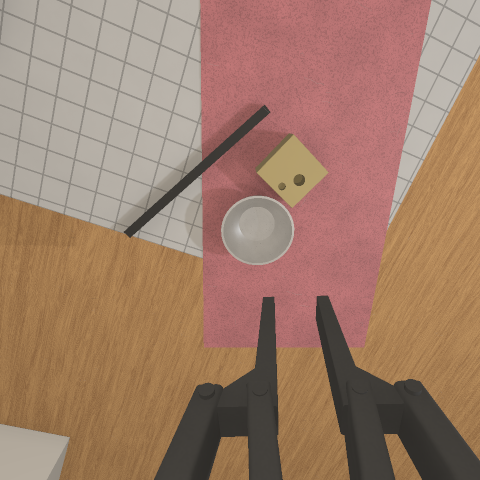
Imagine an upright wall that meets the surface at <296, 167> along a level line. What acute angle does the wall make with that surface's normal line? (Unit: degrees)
0
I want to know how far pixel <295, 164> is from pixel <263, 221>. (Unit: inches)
4
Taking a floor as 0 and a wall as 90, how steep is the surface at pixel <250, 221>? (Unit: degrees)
0
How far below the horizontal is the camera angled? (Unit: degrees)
70
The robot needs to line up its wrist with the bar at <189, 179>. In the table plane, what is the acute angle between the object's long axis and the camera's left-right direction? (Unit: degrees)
42
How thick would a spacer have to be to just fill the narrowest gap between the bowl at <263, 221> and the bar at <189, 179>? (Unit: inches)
2
